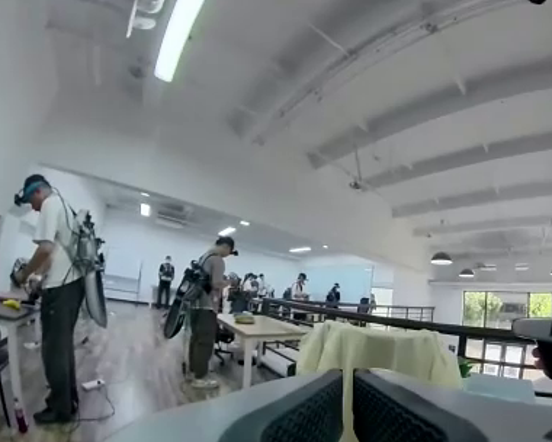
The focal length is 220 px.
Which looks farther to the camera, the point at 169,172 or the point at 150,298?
the point at 150,298

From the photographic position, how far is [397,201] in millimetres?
5064

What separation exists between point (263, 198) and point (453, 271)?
6.03m

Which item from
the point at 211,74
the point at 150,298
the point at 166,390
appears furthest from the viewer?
the point at 150,298

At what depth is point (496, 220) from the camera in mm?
3852

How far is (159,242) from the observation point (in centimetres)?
641.0

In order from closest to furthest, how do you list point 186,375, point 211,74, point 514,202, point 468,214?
point 186,375 → point 211,74 → point 514,202 → point 468,214

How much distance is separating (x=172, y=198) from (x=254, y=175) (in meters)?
1.29

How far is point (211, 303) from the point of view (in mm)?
2347

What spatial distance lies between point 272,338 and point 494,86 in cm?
367.8

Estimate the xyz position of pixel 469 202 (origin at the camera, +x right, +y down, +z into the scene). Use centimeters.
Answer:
(421.8, -60.8, 370.6)

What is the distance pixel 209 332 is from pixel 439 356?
238.8 centimetres

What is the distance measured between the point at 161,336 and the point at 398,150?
17.734ft

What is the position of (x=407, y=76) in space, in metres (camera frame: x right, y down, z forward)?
(1.390, -1.796, 2.120)

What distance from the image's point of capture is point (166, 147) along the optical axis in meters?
3.04

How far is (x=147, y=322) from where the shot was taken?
452.0cm

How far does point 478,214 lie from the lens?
405.8 centimetres

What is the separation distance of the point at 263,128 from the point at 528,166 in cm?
463.9

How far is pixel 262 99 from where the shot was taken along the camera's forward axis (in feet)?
9.56

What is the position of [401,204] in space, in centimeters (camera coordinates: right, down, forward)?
(323.6, -54.7, 517.8)

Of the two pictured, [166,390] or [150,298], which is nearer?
[166,390]

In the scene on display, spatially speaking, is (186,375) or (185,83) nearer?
(186,375)

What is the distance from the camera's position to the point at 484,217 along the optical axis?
4057mm
